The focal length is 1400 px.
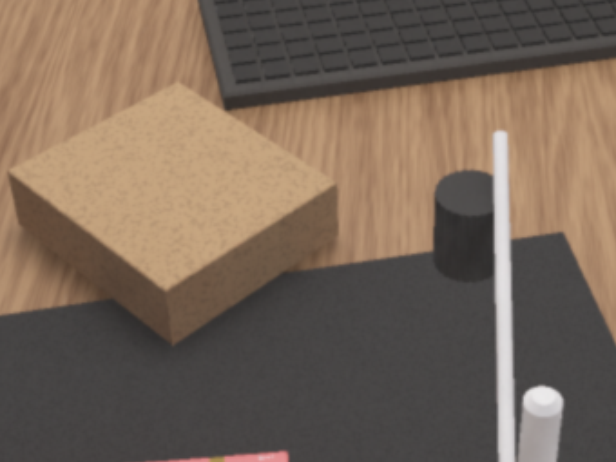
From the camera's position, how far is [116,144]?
0.805m

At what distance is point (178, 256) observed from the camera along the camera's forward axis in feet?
2.403

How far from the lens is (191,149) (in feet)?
2.621

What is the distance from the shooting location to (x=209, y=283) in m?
0.736

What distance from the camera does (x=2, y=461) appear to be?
0.689 meters

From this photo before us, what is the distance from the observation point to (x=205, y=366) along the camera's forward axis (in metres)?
0.728

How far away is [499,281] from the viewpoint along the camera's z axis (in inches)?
18.48

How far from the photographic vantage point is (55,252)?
2.614ft

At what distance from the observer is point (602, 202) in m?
0.817
